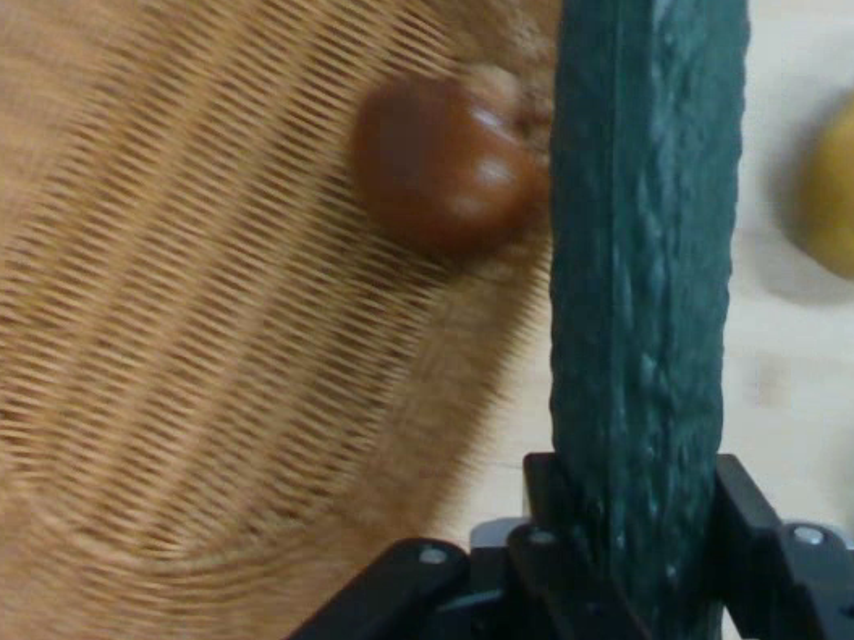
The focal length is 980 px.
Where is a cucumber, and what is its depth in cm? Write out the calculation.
Pixel: (644, 267)
Edge pixels: (552, 291), (727, 300)
Size in pixels = √((727 − 552)² + (300 − 291)²) = 175 px
Physical size ≈ 2.7 cm
Distance from the camera = focal length × physical size ÷ size in pixels = 980 × 2.7 ÷ 175 = 15.1 cm
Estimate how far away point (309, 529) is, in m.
0.383
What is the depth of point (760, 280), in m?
0.396
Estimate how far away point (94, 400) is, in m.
0.396
